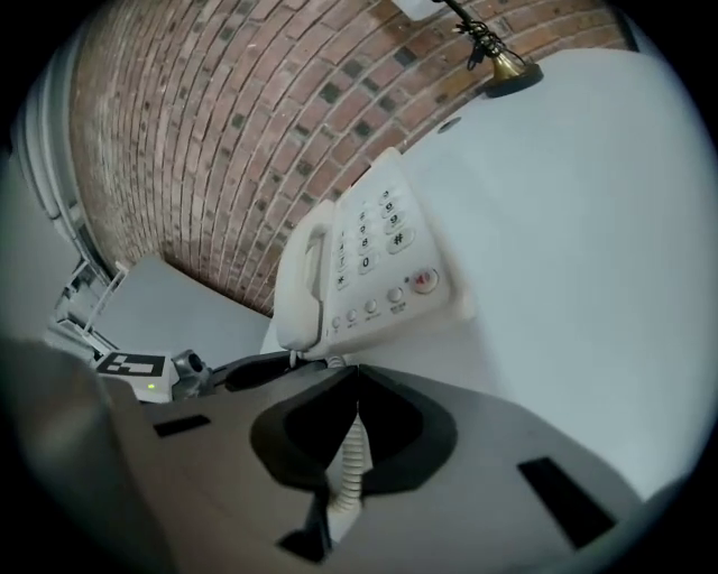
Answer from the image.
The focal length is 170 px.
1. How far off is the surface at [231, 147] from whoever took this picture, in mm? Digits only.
325
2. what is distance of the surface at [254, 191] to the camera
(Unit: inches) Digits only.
17.1
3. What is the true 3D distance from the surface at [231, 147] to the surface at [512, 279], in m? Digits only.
0.632
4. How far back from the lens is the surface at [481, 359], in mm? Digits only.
79
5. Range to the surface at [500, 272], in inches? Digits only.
3.6
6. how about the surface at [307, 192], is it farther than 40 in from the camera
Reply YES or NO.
NO
